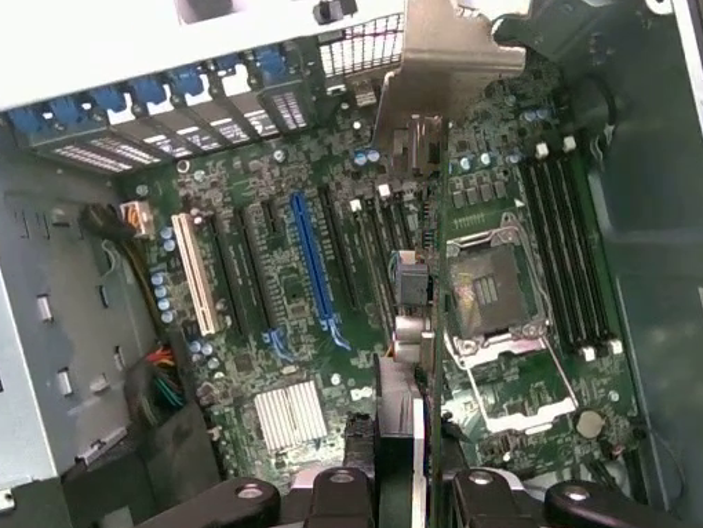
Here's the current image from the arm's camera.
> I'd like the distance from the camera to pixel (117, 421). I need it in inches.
Depth: 12.2 in.
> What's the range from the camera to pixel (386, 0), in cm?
Estimated at 23.7 cm.
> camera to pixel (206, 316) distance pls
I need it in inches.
The depth is 15.0 in.
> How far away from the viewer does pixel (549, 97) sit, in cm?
Close to 38.5 cm.
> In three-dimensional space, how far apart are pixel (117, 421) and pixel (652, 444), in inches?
Straight line: 14.2 in.
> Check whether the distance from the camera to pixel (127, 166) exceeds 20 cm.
yes
